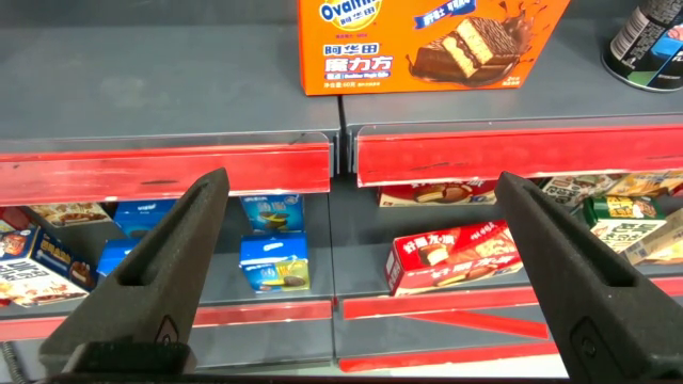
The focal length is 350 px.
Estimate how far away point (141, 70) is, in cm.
29.8
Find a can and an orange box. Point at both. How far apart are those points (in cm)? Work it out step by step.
Can: pixel (644, 52), depth: about 26.7 cm
Orange box: pixel (382, 46), depth: about 25.0 cm
Difference across the image: about 20.6 cm
Depth difference = 26.7 - 25.0 = 1.7 cm
Straight-line distance = sqrt(difference across the image^2 + depth difference^2) = sqrt(20.6^2 + 1.7^2) = 20.7 cm
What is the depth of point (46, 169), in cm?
25.3
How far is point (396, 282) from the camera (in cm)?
56.3
